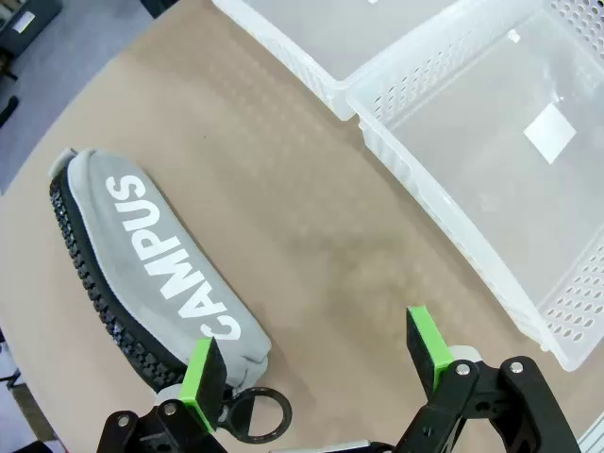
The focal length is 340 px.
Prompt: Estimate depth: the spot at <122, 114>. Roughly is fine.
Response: Roughly 29 cm.

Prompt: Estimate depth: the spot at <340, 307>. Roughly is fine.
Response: Roughly 24 cm.

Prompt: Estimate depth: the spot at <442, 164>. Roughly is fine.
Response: Roughly 24 cm.

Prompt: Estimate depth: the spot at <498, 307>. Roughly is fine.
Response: Roughly 22 cm.

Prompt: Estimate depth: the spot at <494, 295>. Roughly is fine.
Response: Roughly 22 cm.

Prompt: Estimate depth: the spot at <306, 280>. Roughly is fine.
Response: Roughly 24 cm.

